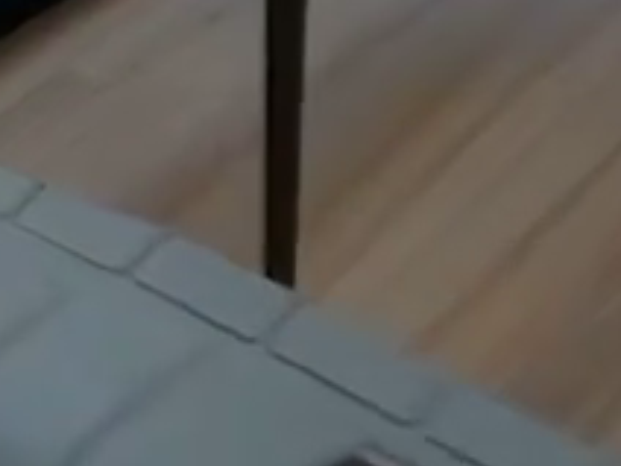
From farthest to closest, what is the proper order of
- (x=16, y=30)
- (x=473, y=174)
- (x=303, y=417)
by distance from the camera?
(x=16, y=30) > (x=473, y=174) > (x=303, y=417)

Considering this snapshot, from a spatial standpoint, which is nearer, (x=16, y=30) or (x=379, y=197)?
(x=379, y=197)

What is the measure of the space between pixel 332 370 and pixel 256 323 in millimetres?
14

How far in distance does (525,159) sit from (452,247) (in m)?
0.051

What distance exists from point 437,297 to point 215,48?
159mm

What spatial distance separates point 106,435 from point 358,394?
0.129 ft

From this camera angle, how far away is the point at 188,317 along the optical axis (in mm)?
154

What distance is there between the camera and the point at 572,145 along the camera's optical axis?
354mm

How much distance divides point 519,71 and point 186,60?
126 mm

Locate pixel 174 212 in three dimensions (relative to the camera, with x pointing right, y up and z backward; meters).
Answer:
(-0.047, 0.007, -0.326)

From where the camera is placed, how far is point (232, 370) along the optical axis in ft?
0.487

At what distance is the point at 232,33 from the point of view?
0.409 m

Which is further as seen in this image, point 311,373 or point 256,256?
point 256,256

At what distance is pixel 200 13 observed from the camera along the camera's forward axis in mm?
421

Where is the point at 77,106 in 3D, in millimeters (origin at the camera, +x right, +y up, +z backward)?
(-91, 50, -371)

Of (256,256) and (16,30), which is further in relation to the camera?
(16,30)

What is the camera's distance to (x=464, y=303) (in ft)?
0.981

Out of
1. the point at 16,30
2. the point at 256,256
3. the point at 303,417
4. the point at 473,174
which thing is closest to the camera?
the point at 303,417

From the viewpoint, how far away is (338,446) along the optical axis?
0.142 meters

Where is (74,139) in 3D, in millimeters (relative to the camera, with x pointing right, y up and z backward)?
(-89, 36, -356)

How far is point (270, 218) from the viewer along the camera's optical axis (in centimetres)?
22.1

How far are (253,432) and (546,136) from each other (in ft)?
0.794

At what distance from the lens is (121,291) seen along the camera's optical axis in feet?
0.512
